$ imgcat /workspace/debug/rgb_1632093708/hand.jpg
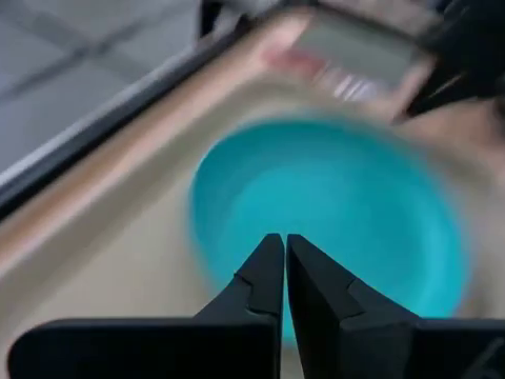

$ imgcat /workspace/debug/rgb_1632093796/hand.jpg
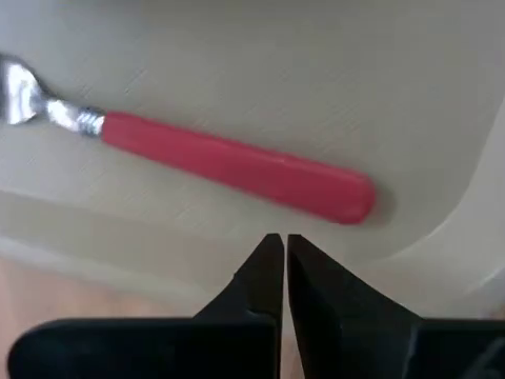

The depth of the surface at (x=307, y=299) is eight centimetres.
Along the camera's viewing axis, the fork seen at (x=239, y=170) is twelve centimetres out.
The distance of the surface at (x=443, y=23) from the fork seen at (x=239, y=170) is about eight centimetres.
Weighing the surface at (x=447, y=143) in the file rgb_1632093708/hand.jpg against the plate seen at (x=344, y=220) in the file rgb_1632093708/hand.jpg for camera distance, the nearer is the plate seen at (x=344, y=220) in the file rgb_1632093708/hand.jpg.
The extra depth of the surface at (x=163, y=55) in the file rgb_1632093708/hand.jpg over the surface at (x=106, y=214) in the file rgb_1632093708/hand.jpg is one hundred seventy-four centimetres.
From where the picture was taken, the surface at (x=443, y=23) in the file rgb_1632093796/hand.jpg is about ten centimetres away.
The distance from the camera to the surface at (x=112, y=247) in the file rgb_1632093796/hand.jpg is fifteen centimetres.
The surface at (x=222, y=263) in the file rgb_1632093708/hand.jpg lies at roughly twenty-nine centimetres from the camera.
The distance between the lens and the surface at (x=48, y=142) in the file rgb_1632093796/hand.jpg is fourteen centimetres.
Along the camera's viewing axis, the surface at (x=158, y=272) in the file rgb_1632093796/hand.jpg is fifteen centimetres out.
